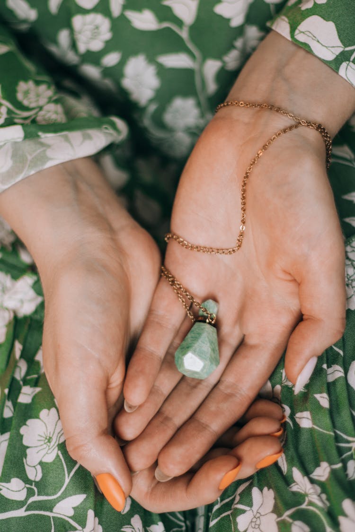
The faceted gemstone at (199, 347) appears at a camera distance of 32.1 centimeters.
The surface at (272, 17) appears at a camera distance of 35.4 centimeters.
The surface at (51, 366) appears at a camera distance of 31.1 centimeters.
The surface at (239, 371) appears at a camera distance of 33.0 centimeters.
The surface at (76, 331) appears at a camera distance of 30.8 centimeters.
The distance separating the faceted gemstone at (199, 347) and the surface at (51, 366) is roughly 6.8 centimeters.
